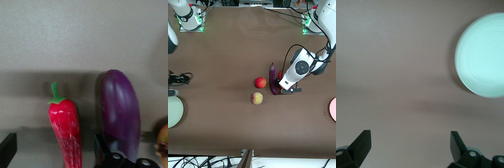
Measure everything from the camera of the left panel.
Q1. Work out how far left or right the red pomegranate at 165,144 is from the claw.
A) right by 12.3 cm
B) left by 12.3 cm
A1. A)

Q2. Work out how far left or right the purple eggplant at 121,116 is from the claw.
A) right by 6.7 cm
B) left by 6.7 cm
A2. A)

Q3. Work out how far left or right the red chili pepper at 65,122 is from the claw.
A3. right by 1.1 cm

